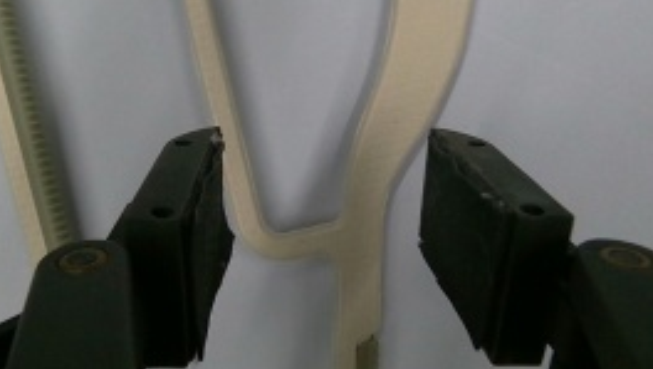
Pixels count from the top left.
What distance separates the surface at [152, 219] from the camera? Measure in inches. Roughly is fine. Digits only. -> 3
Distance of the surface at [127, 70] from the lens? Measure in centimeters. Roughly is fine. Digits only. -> 14
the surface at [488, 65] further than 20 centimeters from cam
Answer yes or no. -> no
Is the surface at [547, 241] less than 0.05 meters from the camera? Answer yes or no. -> no
